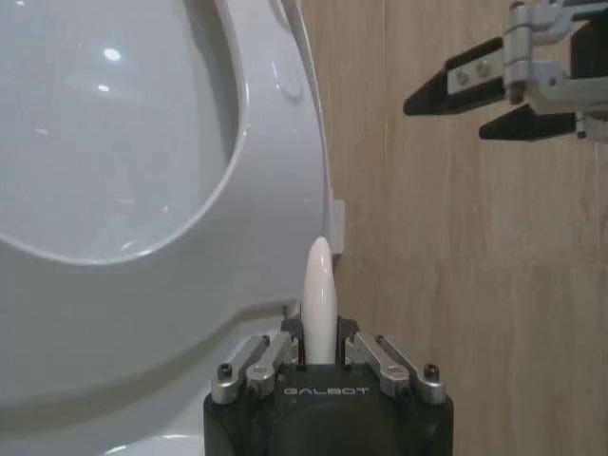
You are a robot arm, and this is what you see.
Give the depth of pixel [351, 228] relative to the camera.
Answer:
63.8 cm
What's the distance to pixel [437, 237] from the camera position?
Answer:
50.6 cm
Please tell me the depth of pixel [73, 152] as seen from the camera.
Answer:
22.6 cm
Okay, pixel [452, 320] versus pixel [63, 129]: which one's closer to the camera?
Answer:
pixel [63, 129]
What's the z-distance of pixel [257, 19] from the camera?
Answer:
28.4 cm
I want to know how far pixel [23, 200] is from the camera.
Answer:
20.2 cm
